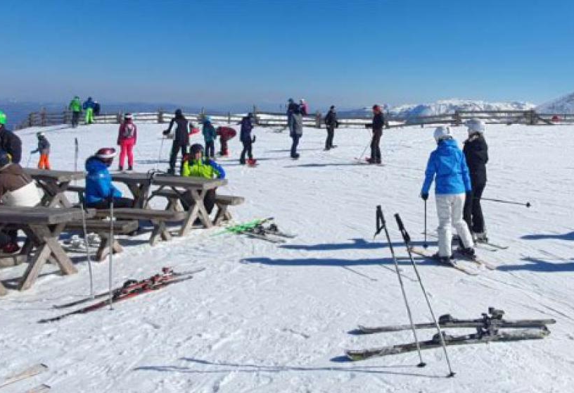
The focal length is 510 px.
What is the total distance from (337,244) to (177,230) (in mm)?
2914

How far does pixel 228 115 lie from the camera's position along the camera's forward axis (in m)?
39.9

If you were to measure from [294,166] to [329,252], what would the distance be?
34.7 ft

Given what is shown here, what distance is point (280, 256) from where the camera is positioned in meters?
7.62

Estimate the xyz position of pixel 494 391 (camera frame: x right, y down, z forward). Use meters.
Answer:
(1.47, 1.37, 3.61)

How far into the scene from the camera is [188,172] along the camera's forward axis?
9823 millimetres

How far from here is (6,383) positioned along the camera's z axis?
164 inches

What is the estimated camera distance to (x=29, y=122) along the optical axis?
4325 centimetres

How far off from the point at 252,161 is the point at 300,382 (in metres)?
15.0

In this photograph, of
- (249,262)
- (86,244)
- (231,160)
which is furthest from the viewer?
(231,160)

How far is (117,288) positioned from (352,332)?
3125mm

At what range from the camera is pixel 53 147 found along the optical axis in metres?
28.4

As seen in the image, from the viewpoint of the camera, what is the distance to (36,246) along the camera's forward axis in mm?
6699

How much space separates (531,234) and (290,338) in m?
5.84

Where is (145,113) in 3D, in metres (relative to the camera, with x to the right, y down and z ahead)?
(-11.89, -7.05, 43.45)

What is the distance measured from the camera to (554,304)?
5.54 m

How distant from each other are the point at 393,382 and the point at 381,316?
1323mm

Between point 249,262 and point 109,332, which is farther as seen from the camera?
point 249,262

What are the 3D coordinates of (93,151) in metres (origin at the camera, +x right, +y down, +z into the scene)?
(-9.33, -2.21, 25.16)

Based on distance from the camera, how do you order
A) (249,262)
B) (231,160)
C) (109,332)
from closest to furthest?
1. (109,332)
2. (249,262)
3. (231,160)

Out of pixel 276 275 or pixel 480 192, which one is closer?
pixel 276 275

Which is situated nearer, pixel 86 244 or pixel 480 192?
pixel 86 244

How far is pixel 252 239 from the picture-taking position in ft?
28.3
